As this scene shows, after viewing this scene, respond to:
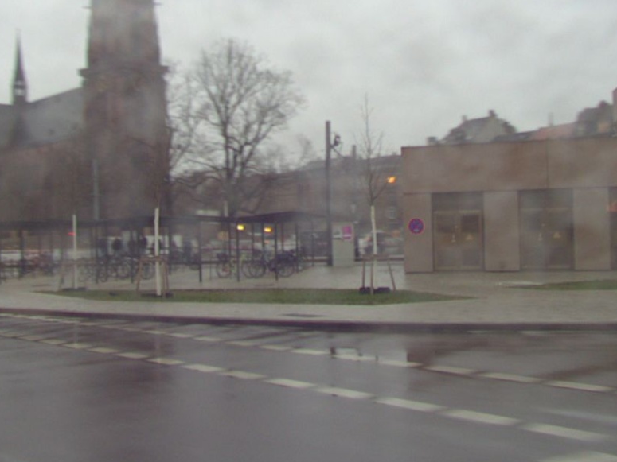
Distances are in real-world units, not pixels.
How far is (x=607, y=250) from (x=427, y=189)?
6358 millimetres

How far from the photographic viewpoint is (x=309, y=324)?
13.4 metres

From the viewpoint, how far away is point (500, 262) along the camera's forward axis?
94.5 feet

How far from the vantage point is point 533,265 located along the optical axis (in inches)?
1141

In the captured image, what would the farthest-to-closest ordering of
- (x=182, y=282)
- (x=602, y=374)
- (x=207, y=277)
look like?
(x=207, y=277), (x=182, y=282), (x=602, y=374)

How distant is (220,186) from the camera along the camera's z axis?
247 ft

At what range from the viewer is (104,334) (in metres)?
12.4

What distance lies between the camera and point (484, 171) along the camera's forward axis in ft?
94.8

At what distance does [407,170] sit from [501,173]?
3.26 m

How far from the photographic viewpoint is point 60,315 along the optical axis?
1591cm

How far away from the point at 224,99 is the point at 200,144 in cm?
820

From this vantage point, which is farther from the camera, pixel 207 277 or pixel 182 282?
pixel 207 277

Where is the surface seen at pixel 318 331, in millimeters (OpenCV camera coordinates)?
(154, 1612, 13263)

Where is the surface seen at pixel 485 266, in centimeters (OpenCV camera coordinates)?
(630, 124, 2918)

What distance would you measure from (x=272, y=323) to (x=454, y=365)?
1673cm

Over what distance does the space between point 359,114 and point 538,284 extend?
24.3 ft

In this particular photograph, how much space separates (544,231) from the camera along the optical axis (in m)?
28.9

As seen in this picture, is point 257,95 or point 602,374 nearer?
point 602,374

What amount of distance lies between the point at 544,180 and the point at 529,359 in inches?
241

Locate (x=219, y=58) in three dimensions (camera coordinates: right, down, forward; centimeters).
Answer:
(-881, -1640, 7668)

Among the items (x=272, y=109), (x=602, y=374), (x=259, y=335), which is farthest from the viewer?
(x=272, y=109)

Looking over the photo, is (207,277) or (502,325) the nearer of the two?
(502,325)

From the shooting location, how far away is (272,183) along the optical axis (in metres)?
75.2
